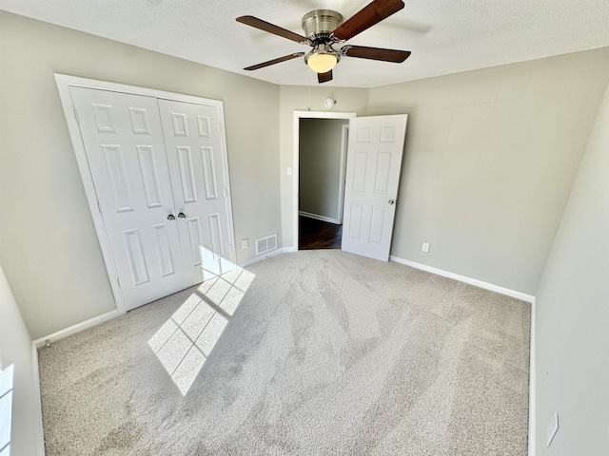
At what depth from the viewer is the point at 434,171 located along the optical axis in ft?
10.0

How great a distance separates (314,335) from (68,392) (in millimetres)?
1727

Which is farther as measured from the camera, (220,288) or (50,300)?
(220,288)

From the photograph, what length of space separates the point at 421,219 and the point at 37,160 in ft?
12.4

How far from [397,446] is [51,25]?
347 centimetres

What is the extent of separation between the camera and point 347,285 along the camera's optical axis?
2990 mm

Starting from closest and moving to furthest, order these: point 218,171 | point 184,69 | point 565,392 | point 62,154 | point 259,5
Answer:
point 565,392 < point 259,5 < point 62,154 < point 184,69 < point 218,171

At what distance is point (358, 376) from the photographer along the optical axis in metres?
1.80

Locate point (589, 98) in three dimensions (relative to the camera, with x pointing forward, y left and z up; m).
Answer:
(2.12, -2.40, 1.09)

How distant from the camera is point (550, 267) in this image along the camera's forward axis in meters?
2.29

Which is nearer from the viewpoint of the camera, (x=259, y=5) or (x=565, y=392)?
(x=565, y=392)

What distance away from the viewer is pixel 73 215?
2025mm

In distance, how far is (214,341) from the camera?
210 centimetres

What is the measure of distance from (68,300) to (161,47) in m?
2.28

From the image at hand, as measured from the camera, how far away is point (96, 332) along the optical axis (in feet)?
7.22

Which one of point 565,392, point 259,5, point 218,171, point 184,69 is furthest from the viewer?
point 218,171

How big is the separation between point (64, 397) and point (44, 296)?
0.83 metres

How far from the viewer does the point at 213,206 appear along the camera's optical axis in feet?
9.57

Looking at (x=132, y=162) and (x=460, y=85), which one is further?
(x=460, y=85)

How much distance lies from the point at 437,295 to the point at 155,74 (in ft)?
11.8

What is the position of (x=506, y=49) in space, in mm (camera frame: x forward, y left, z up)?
(2059, -1657, 1462)

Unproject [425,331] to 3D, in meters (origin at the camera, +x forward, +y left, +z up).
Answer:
(2.26, -1.09, -0.93)

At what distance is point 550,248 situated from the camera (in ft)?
8.14
